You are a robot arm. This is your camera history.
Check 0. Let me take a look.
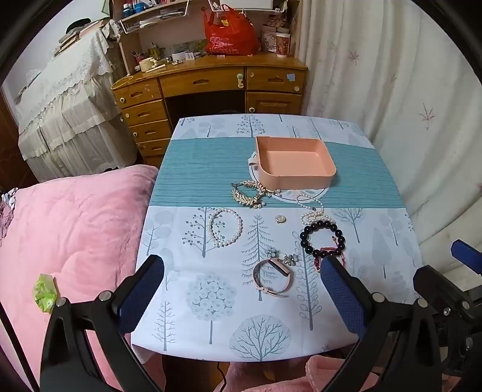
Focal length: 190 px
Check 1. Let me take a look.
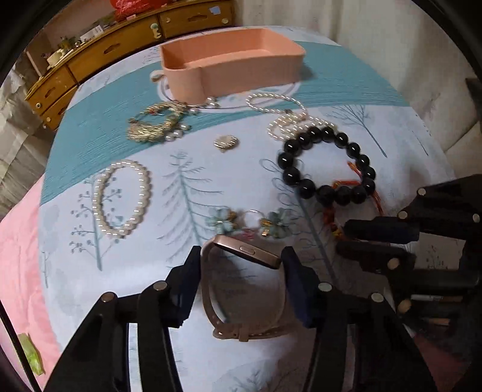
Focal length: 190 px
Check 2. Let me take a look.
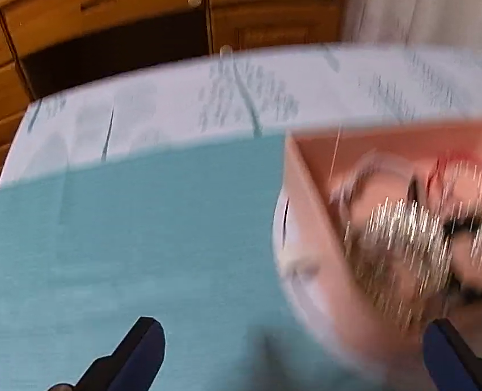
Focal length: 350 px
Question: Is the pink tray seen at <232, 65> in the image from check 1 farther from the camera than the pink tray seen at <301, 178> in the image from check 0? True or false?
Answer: false

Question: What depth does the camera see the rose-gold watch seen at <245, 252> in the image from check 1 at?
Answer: around 111 millimeters

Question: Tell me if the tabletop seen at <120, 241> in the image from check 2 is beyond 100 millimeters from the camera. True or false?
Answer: true

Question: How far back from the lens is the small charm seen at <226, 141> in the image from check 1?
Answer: around 161 millimeters

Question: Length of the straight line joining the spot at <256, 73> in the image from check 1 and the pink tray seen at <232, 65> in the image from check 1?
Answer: around 33 millimeters

